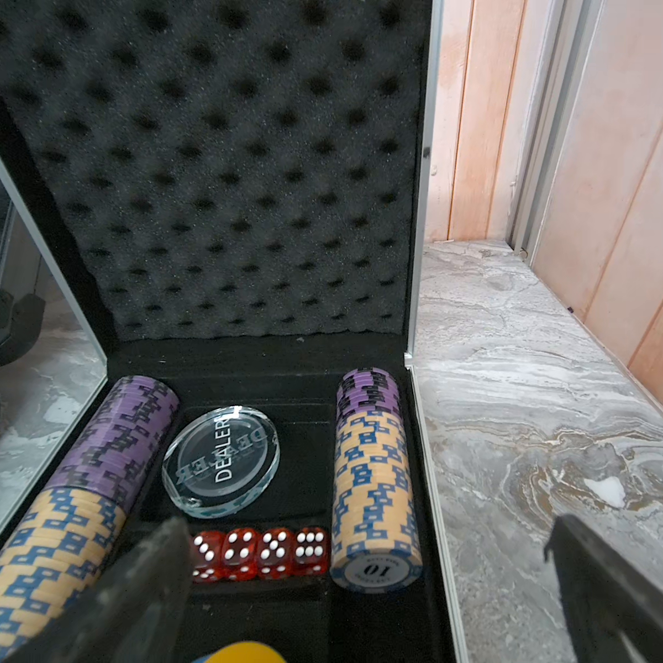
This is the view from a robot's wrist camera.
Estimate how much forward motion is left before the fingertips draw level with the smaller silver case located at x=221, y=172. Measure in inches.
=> 5.7 in along the approach axis.
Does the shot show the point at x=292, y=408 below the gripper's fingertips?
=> No.
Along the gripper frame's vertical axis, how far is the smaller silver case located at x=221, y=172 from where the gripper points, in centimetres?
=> It's 6.9 cm up.
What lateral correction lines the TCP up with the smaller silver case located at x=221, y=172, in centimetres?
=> It's 8.2 cm to the left.
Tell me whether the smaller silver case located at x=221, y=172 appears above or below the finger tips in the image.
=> In the image, the smaller silver case located at x=221, y=172 is above the finger tips.
